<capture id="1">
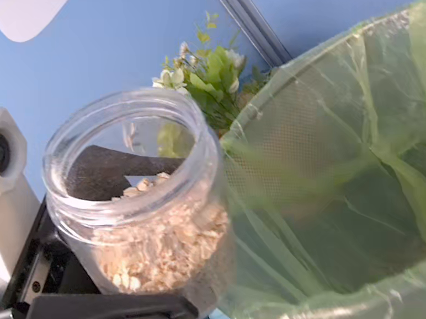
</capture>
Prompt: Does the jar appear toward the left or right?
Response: left

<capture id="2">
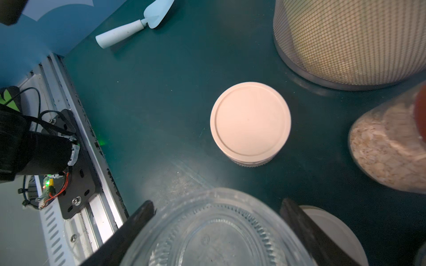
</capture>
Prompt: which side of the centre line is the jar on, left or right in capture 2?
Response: right

